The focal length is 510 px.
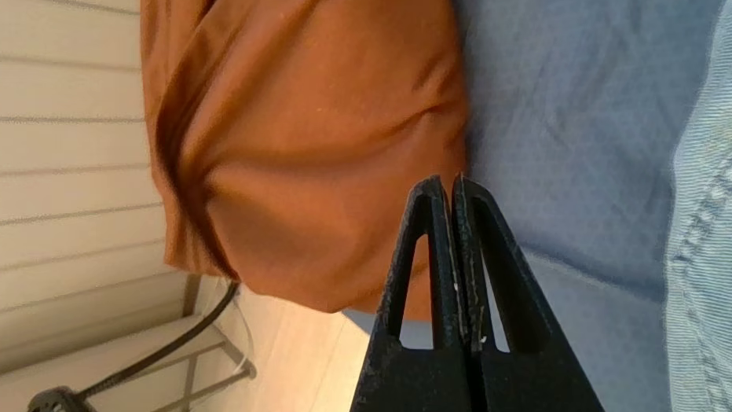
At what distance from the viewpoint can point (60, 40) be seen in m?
0.90

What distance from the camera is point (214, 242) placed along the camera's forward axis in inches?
14.70

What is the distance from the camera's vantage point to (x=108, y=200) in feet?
3.77

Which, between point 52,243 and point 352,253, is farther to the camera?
point 52,243

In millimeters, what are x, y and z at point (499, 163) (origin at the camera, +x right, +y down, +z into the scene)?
(76, -24, 279)

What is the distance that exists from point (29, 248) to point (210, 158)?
951 mm

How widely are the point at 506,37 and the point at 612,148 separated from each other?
0.08 m

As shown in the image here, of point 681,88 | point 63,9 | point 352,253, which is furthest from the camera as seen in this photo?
point 63,9

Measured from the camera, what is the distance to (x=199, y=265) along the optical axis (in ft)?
1.25

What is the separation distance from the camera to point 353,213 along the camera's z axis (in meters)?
0.30

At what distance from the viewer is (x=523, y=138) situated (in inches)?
10.59

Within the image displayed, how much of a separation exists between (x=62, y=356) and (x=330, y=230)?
4.250 ft

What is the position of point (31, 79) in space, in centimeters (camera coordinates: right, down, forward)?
(-57.1, -21.8, 90.2)

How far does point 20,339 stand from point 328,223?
121.7cm

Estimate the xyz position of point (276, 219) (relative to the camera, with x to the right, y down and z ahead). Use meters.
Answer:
(-0.058, 0.009, 0.336)

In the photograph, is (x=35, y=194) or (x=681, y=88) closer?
(x=681, y=88)

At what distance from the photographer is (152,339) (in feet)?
4.81

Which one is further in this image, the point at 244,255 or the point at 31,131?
the point at 31,131

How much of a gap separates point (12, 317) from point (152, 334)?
0.37 m

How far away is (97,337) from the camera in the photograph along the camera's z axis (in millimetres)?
1366

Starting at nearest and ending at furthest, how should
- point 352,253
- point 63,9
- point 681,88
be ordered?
point 681,88 → point 352,253 → point 63,9

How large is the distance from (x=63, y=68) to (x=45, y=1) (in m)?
0.12

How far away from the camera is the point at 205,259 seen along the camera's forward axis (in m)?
0.38
